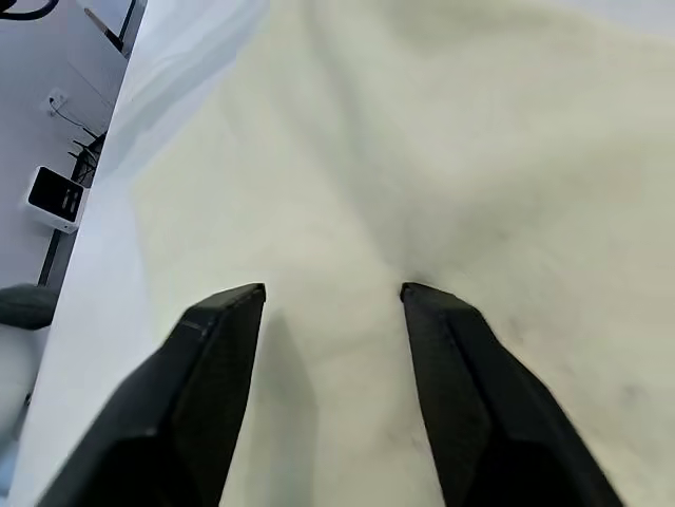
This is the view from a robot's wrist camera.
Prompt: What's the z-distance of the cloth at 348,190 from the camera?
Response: 11.5 centimeters.

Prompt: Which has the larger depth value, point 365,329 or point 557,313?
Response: Point 365,329.

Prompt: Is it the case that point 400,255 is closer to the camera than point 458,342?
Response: Nope.

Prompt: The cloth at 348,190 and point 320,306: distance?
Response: 4.3 centimeters.

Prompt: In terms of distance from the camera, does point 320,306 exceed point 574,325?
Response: Yep.

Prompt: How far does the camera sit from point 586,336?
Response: 7.2 centimeters.

